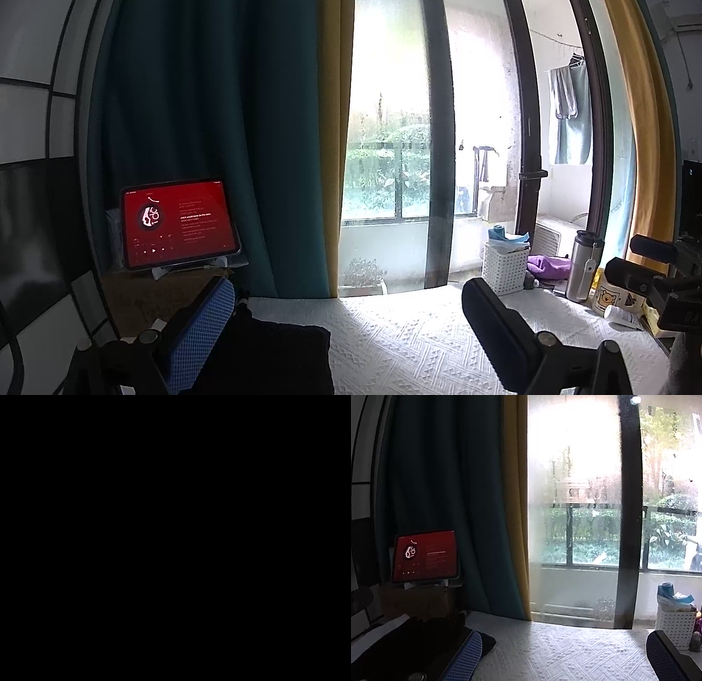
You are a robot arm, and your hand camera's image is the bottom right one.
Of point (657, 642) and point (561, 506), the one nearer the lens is point (657, 642).
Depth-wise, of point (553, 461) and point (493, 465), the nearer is point (493, 465).
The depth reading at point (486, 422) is 49.8 cm.
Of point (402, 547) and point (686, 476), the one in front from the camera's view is point (686, 476).
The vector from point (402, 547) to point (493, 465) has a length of 41.4 cm.
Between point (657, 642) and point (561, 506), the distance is 57.3 cm.
